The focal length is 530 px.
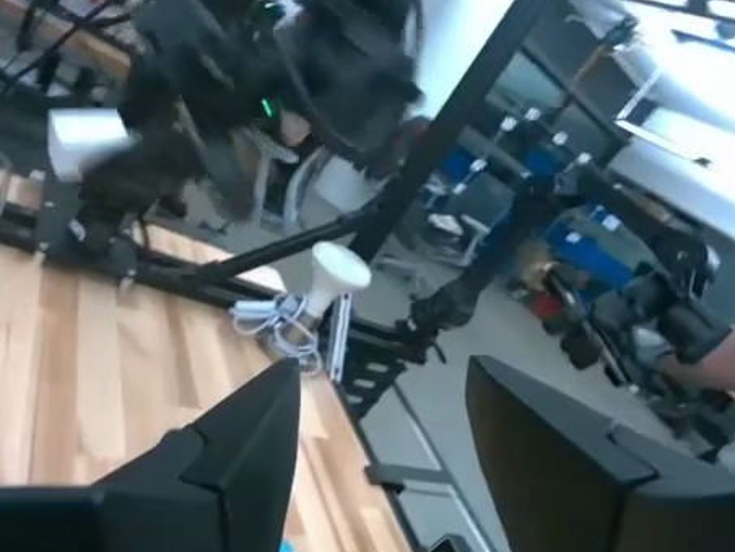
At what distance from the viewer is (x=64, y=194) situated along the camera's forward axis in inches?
28.25

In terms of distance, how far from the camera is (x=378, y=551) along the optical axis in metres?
0.56

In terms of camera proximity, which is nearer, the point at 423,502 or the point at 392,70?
the point at 392,70

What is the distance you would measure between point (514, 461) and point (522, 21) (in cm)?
74.2

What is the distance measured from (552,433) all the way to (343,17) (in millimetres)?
342

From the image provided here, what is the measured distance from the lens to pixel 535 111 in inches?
207.10

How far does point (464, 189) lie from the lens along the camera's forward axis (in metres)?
4.71

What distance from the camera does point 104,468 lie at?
444 millimetres

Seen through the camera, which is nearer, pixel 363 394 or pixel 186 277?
pixel 186 277

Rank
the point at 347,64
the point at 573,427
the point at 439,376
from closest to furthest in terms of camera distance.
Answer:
the point at 573,427
the point at 347,64
the point at 439,376

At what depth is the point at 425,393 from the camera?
3072mm

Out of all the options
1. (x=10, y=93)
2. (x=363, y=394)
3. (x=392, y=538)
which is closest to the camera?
(x=392, y=538)

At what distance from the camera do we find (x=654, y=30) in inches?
187.16

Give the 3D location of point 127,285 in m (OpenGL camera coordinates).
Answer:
(-0.313, -0.013, -0.670)

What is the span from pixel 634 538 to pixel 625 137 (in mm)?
6008

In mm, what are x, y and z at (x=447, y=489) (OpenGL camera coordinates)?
(366, -977, -2408)

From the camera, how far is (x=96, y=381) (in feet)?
1.70

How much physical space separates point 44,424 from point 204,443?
472 mm

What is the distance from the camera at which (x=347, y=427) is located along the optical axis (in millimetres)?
718

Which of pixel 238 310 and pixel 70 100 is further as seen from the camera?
pixel 70 100

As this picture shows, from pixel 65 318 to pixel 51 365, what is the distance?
8.0 centimetres

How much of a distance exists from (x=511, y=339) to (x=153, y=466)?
5.09 meters

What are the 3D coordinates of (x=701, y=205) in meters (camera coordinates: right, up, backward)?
(3.079, 0.644, -5.000)
